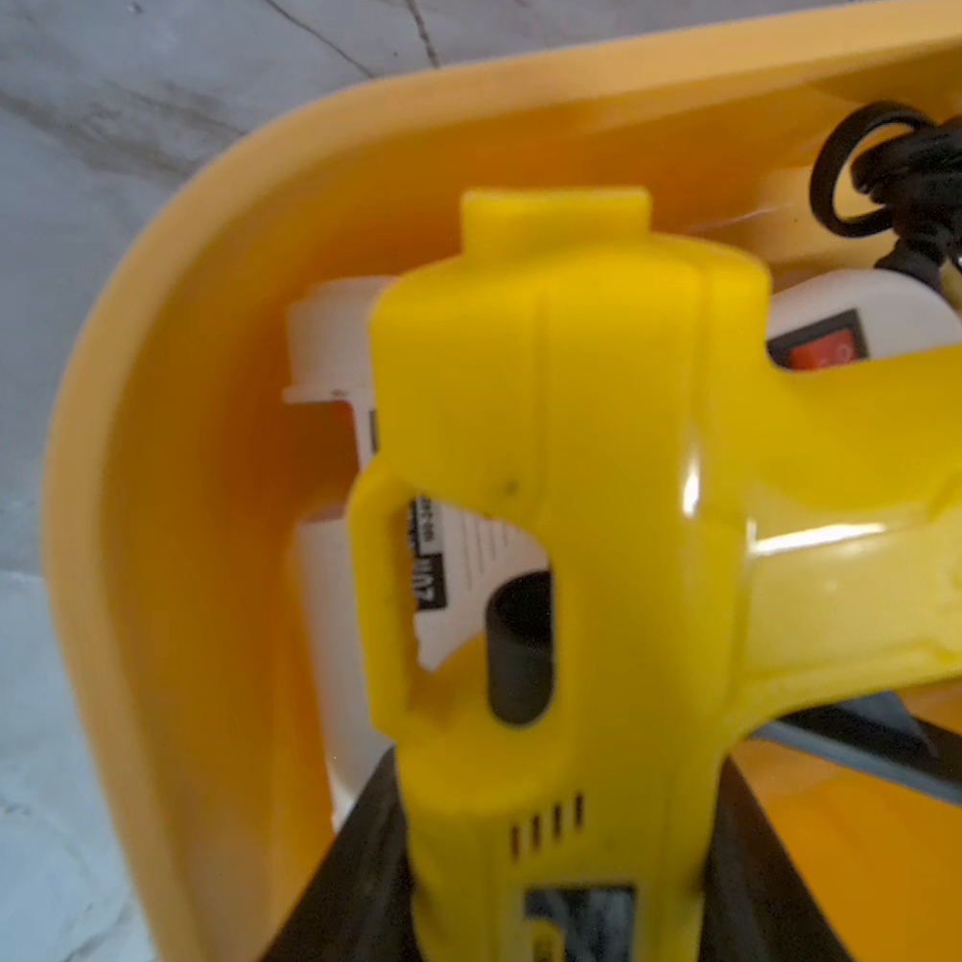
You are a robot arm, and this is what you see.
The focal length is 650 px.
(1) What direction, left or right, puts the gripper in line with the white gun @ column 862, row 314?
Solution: Pretty sure it's right.
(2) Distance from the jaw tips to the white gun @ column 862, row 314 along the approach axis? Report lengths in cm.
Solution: Approx. 3.5 cm.
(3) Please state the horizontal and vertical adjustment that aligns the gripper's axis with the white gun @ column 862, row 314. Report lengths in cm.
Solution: It's 4.8 cm right and 5.5 cm up.
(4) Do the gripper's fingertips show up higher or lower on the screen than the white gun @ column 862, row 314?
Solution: In the frame, the gripper's fingertips appear lower than the white gun @ column 862, row 314.
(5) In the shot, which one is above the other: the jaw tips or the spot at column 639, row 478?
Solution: In the shot, the spot at column 639, row 478 is above the jaw tips.
